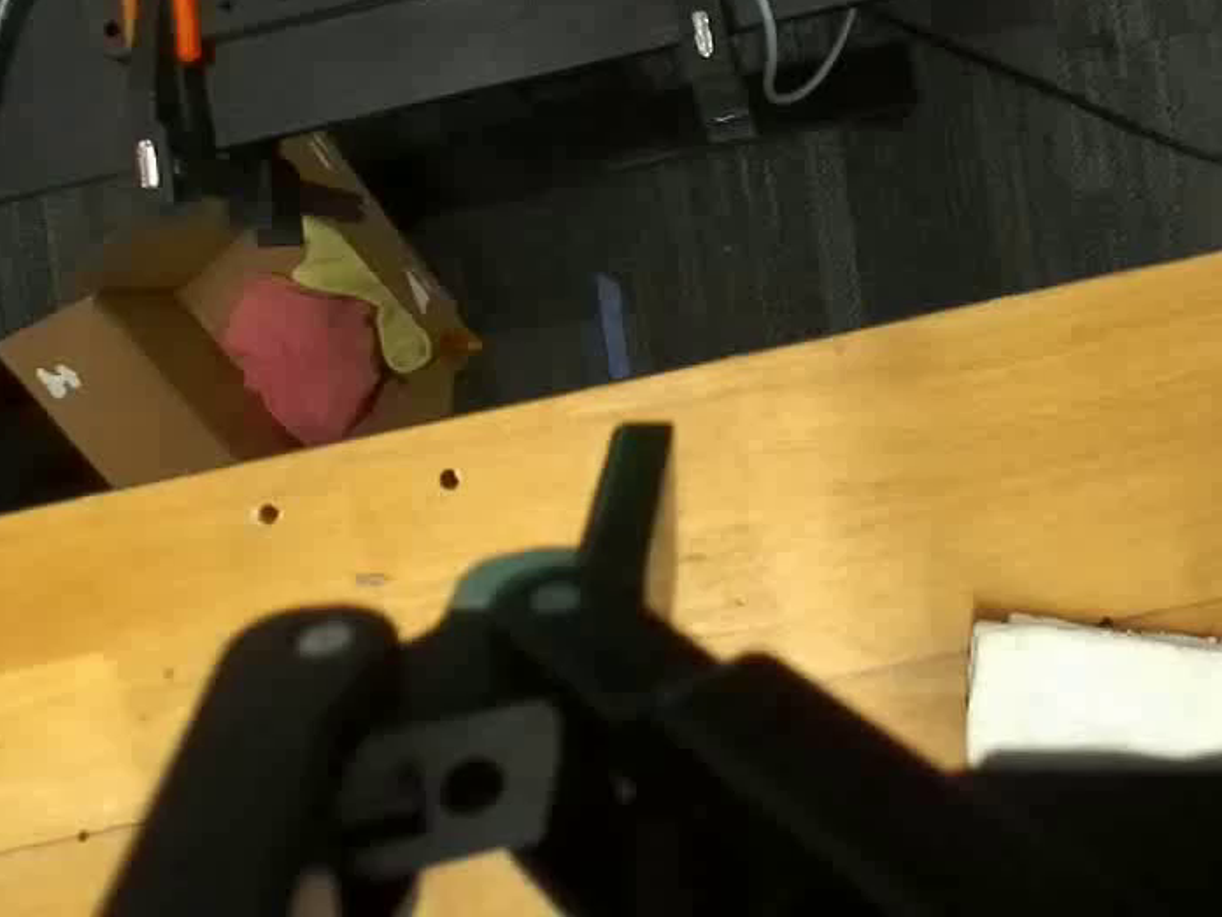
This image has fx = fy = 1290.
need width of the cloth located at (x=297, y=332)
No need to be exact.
136 millimetres
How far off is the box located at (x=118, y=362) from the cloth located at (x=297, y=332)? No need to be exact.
144 millimetres
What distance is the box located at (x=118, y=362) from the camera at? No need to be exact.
986 millimetres
